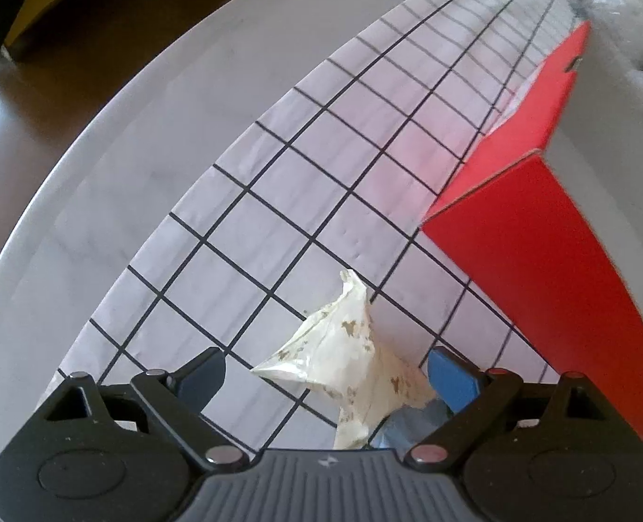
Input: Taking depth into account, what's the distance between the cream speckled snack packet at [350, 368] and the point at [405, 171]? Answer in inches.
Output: approx. 5.4 inches
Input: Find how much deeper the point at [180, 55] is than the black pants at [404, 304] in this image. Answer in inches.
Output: I can't find the black pants in this picture.
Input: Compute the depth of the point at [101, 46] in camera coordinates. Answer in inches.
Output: approx. 34.7 inches
